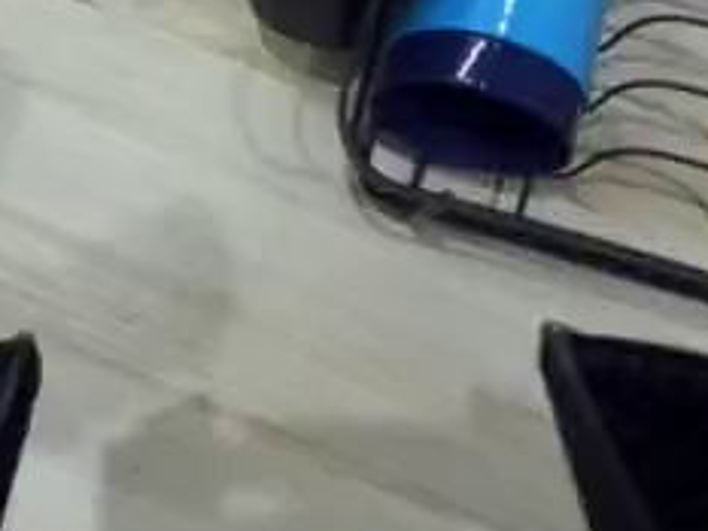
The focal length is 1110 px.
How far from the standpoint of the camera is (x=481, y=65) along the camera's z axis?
367 mm

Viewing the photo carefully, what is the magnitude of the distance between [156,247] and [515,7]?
0.547ft

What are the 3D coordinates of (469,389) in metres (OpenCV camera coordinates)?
(0.045, 0.050, 0.447)

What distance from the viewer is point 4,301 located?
1.400 feet

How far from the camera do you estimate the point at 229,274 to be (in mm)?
441

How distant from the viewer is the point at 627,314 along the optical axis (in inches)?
18.10

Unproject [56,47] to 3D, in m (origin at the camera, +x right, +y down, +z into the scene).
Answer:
(-0.121, -0.089, 0.444)

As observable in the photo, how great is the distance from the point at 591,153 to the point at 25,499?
26.6 centimetres

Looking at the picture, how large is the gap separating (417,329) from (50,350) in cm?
14.5

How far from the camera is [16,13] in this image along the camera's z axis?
44.4 centimetres

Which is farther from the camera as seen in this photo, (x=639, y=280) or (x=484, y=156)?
(x=639, y=280)

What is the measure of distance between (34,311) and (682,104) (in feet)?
0.919

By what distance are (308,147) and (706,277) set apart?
165 mm

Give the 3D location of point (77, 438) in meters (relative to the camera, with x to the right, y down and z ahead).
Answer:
(-0.107, 0.067, 0.423)

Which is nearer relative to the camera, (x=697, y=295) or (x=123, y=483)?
(x=123, y=483)

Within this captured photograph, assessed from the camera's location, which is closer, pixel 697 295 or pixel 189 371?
pixel 189 371

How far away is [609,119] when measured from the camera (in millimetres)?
473

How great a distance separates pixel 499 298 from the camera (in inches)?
17.89

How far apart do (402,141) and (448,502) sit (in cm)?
14.3

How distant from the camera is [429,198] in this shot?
0.439 meters

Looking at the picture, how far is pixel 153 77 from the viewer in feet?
1.471
